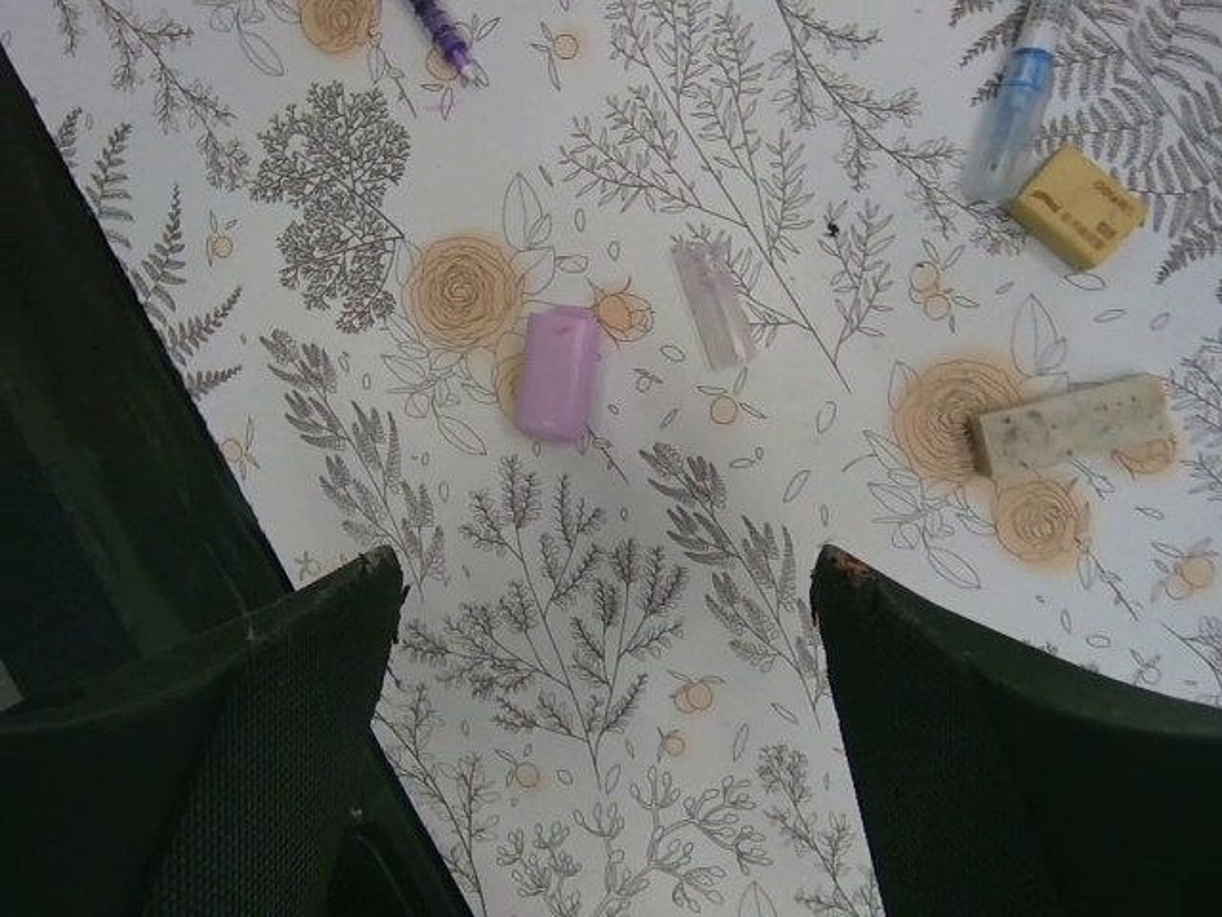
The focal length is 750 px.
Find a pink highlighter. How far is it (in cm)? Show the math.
Location: (562, 335)
Edge pixels: (548, 438), (565, 307)
Size in the image = sqrt((565 - 548)**2 + (438 - 307)**2) = 132 px
True size ~ 4.3 cm
Distance from the camera = focal length * true size / size in the image = 750 * 4.3 / 132 = 24.4 cm
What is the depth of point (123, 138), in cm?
26.8
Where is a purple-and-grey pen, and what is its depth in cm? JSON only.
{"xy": [443, 33], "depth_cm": 24.6}
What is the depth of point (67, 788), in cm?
6.0
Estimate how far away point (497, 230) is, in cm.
25.6
